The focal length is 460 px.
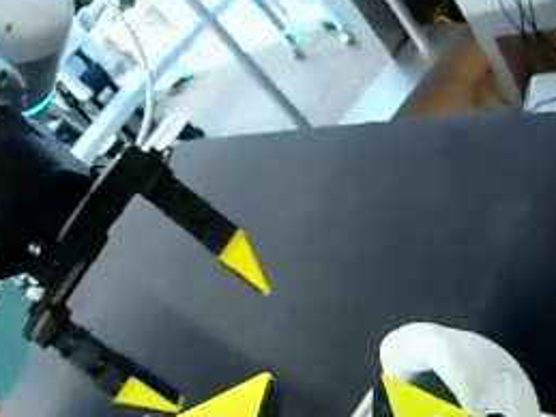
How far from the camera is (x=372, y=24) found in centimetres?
198.2

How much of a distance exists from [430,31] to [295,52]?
4.311ft

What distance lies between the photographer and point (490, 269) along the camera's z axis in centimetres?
29.8

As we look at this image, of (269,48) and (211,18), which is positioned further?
(269,48)

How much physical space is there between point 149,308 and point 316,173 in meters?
0.302

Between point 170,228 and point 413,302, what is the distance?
49.1 centimetres

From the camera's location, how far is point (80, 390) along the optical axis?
613mm

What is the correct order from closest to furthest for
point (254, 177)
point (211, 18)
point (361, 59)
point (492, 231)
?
point (492, 231), point (254, 177), point (211, 18), point (361, 59)

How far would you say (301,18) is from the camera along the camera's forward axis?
3171mm

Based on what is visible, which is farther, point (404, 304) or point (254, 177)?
point (254, 177)

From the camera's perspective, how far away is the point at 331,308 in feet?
1.259

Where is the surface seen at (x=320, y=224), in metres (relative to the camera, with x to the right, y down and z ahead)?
(0.044, 0.017, 0.468)

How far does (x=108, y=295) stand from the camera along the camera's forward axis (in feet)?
2.456

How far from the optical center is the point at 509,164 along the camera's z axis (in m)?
0.341

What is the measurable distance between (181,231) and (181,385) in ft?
0.953

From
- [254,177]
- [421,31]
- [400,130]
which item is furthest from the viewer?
[421,31]

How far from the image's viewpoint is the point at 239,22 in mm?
3494

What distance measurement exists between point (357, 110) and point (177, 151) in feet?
3.935

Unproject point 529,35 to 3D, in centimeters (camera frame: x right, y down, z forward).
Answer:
(63.9, -45.2, 98.4)

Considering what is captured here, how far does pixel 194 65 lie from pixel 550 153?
170.12 inches

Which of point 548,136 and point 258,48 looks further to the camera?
point 258,48

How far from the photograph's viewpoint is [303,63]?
2.949 m

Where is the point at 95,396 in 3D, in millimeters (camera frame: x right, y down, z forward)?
(-265, 264, 571)
